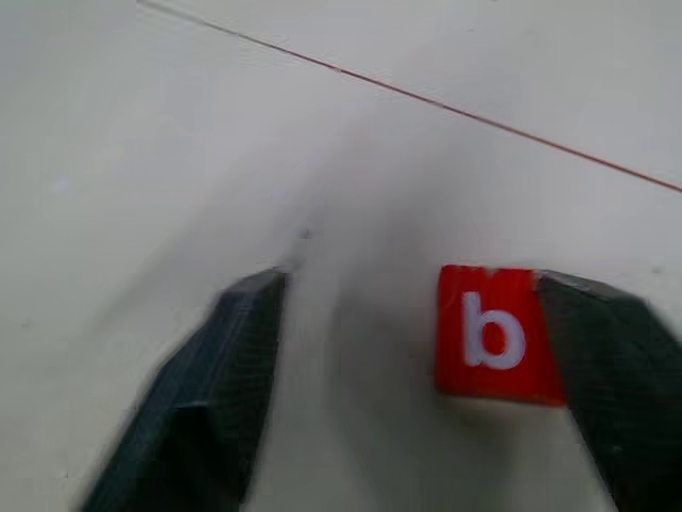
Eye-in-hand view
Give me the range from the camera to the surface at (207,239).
The range from the camera to the surface at (207,239) is 11.9 cm.

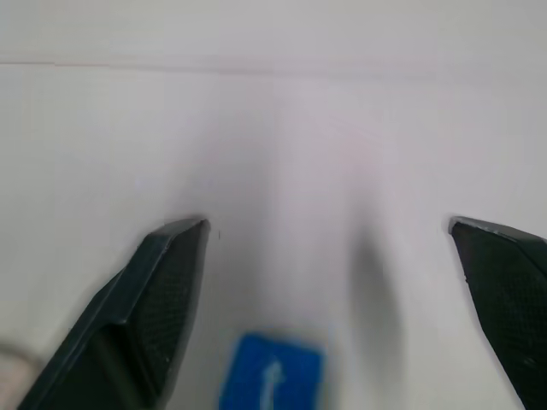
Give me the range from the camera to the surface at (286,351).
The range from the camera to the surface at (286,351) is 11.9 cm.

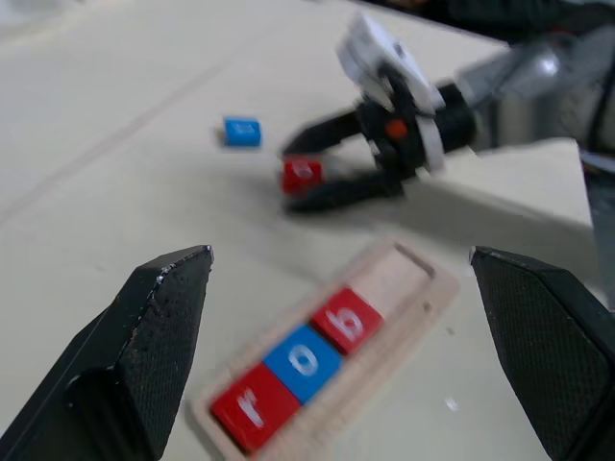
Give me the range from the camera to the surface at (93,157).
The range from the camera to the surface at (93,157) is 27.7 cm.

